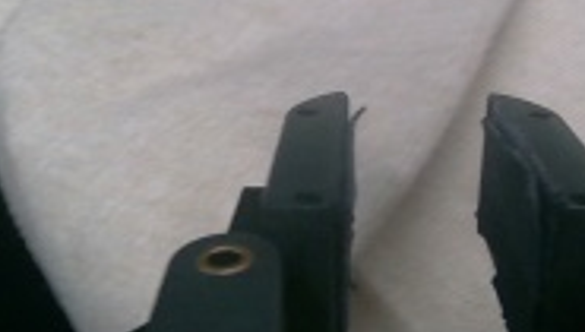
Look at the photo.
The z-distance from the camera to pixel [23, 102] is 17.3 centimeters.
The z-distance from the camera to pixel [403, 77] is 15.9 centimeters.
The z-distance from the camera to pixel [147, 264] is 13.7 centimeters.
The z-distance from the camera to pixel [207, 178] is 15.0 centimeters.
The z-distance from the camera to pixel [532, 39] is 16.3 centimeters.
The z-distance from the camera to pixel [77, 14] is 18.8 centimeters.
